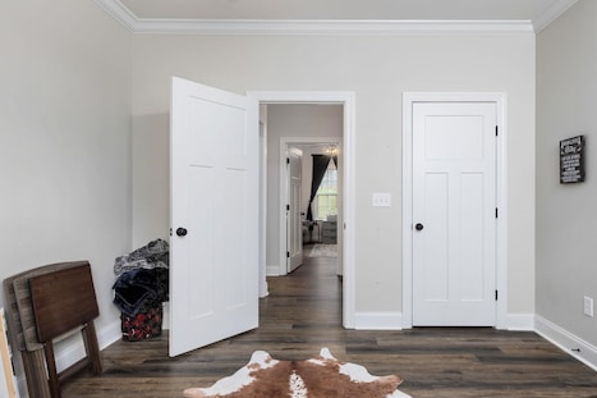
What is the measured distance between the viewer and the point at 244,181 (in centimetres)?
304

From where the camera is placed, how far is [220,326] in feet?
9.27

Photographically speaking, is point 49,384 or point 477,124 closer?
point 49,384

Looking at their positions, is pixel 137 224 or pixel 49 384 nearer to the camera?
pixel 49 384

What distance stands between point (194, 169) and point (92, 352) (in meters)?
1.40

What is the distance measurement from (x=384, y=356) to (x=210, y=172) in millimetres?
1936

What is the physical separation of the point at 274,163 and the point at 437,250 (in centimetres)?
307

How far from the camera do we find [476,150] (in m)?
2.94

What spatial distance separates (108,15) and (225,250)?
81.8 inches

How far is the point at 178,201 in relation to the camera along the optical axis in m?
2.62

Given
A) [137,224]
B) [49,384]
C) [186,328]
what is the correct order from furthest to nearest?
1. [137,224]
2. [186,328]
3. [49,384]

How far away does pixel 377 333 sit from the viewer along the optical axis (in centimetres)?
291

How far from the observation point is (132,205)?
10.5ft

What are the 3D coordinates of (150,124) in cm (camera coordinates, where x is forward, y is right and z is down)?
(319, -130, -66)

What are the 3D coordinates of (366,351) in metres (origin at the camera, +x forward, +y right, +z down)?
(2.57, 0.53, 1.16)

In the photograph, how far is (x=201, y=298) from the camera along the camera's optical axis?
272 cm

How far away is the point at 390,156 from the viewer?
302cm

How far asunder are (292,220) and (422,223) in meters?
3.04

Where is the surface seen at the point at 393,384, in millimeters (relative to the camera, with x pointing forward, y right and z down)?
(2058, 592, 1146)

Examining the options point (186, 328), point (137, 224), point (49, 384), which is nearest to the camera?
point (49, 384)

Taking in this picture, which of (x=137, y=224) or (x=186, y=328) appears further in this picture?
(x=137, y=224)

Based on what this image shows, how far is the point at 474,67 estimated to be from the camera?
2.94 m

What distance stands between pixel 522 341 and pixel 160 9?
13.2 feet
